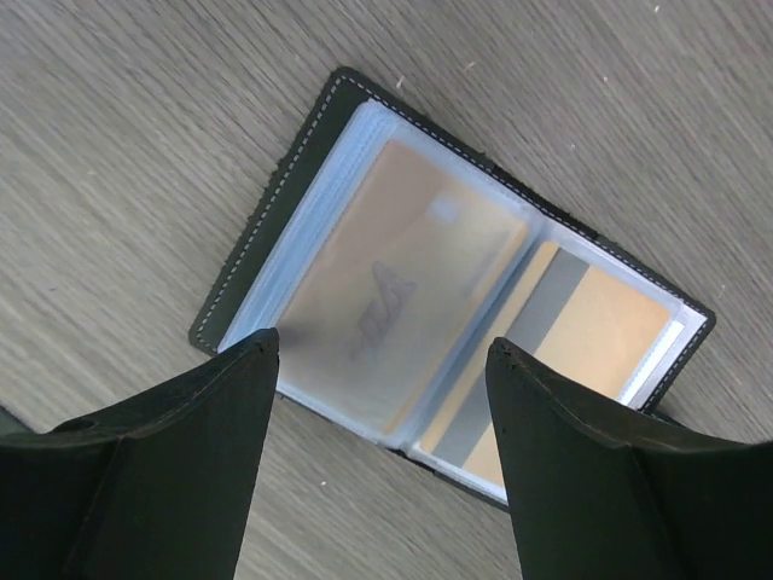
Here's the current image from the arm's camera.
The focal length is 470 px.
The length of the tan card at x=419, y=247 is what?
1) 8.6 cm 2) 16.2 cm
1
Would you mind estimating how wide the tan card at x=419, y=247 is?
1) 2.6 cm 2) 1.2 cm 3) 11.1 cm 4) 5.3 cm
4
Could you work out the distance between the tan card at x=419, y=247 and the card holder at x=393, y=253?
0.9 cm.
